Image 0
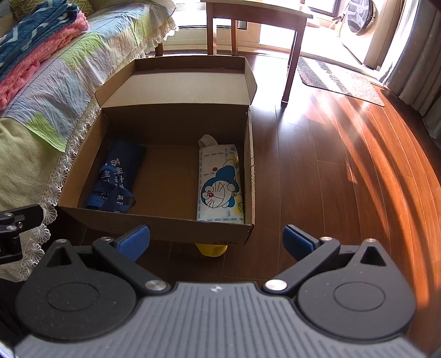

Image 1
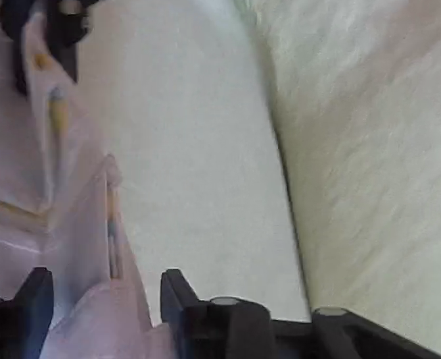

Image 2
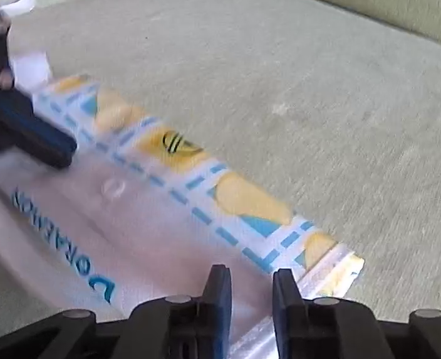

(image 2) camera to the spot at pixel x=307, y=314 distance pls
9.8 cm
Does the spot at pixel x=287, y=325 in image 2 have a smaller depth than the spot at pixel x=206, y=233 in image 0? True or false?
true
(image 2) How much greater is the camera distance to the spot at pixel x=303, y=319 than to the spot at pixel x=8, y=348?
2.4 cm
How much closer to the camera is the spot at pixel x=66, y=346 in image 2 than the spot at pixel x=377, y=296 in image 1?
36.5 cm
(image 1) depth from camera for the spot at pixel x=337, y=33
55.5 cm
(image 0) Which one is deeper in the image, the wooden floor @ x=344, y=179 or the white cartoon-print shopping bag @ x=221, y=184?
the wooden floor
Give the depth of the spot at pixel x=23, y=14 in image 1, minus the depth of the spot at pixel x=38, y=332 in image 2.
7.3 cm
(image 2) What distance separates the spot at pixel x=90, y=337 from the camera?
8.3 cm
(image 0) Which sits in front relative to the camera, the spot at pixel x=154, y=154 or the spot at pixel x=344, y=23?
the spot at pixel x=154, y=154
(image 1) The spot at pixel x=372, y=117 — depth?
49.7 cm
